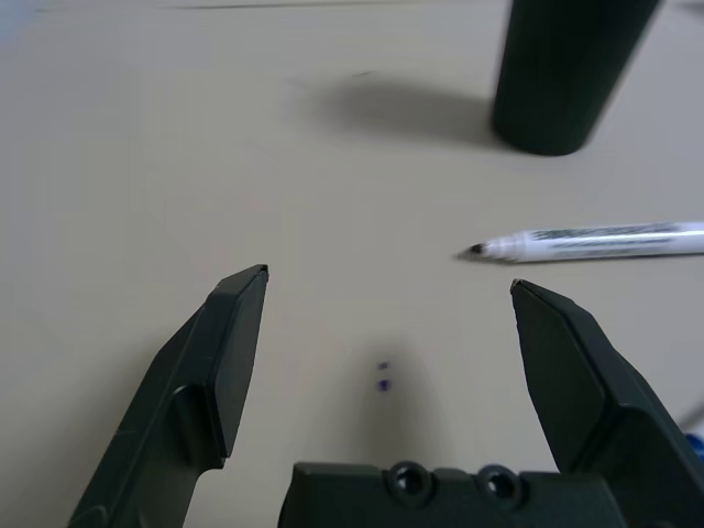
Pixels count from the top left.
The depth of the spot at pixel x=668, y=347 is 166 mm.
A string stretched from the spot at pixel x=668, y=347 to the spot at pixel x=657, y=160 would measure 130 mm.
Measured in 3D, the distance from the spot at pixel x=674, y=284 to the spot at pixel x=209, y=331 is 193 mm.
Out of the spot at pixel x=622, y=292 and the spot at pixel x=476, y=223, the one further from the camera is the spot at pixel x=476, y=223.
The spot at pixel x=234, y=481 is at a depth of 146 mm.
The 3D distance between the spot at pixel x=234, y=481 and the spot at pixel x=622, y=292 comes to 169 mm.
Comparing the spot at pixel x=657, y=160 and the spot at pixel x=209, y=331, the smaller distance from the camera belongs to the spot at pixel x=209, y=331.
